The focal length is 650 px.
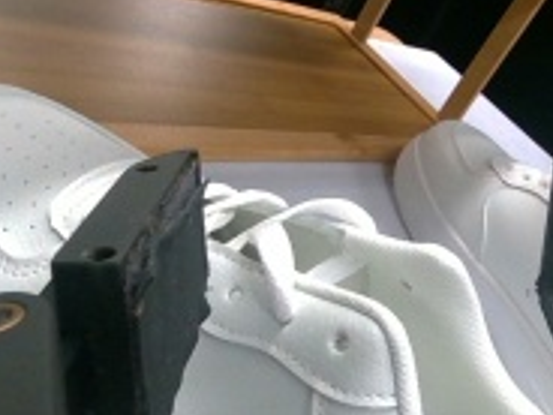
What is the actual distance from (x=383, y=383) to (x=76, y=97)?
0.260 meters

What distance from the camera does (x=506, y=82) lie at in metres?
1.411

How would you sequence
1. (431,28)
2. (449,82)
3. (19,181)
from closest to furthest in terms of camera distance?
(19,181) → (449,82) → (431,28)

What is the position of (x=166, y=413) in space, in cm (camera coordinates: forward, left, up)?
(9.0, 1.5, -2.8)

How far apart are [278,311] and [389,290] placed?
0.044m

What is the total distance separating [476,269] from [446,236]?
0.031m

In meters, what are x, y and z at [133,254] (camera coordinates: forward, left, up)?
(0.081, 0.017, -0.006)

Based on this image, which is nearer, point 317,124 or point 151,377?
point 151,377

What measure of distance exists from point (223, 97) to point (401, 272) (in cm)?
26.3

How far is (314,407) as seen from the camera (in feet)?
0.494

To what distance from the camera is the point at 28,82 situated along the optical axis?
1.127 ft

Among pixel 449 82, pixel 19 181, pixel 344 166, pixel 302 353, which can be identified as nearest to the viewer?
pixel 302 353

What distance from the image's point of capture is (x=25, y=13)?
395mm

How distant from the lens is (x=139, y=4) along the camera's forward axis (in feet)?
1.563

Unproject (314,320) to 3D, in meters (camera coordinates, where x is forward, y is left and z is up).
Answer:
(0.159, -0.010, -0.027)

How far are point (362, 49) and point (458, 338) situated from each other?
479mm

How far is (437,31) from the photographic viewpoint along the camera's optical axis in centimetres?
164.0

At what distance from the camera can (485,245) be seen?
354 mm

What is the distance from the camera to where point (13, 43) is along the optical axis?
365 mm

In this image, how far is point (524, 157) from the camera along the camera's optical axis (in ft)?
2.059

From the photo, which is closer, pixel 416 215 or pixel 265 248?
pixel 265 248

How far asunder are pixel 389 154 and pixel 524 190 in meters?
0.128

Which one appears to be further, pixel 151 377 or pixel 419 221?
pixel 419 221
